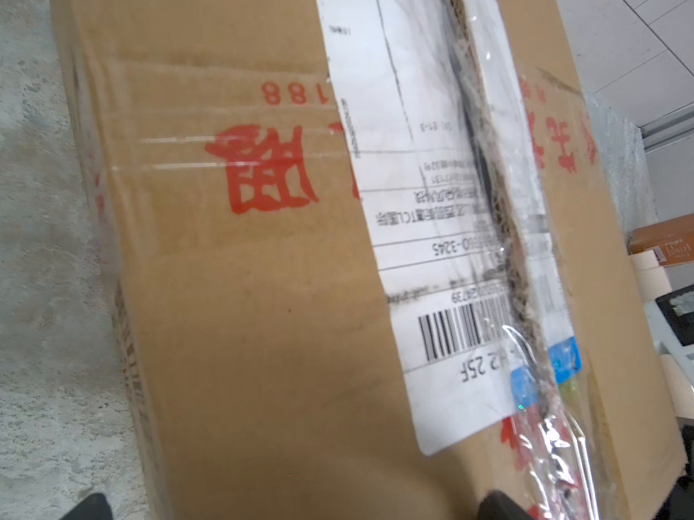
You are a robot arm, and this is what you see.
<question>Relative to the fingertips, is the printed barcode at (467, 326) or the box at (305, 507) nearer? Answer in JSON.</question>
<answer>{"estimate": "box"}</answer>
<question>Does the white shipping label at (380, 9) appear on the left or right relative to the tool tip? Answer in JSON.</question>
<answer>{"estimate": "right"}</answer>
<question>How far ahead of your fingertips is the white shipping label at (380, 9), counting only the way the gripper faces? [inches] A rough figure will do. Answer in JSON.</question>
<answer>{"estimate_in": 3}</answer>
